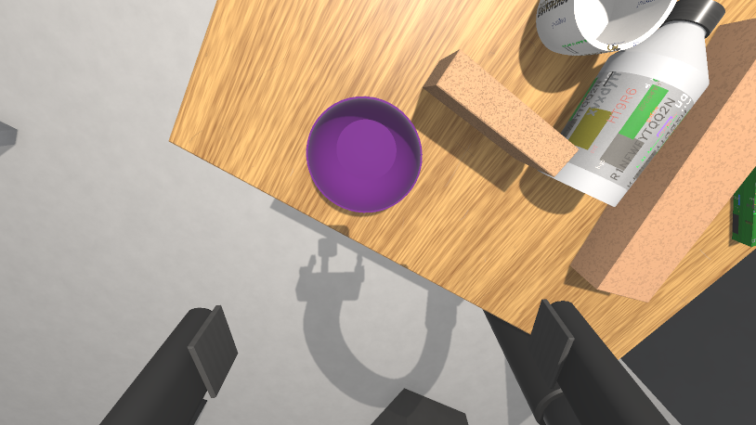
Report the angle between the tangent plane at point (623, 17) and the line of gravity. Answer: 6°
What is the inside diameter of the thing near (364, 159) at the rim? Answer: 87 mm
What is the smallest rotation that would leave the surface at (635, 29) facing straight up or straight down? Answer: 89°
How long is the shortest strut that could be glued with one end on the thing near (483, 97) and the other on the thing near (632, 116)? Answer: 7 mm
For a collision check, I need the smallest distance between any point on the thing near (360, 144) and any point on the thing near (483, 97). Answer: 25 mm
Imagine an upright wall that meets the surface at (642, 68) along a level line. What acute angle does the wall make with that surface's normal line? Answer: 51°
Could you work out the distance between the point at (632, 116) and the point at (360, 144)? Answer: 201 mm
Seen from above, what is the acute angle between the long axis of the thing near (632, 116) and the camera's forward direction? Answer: 22°
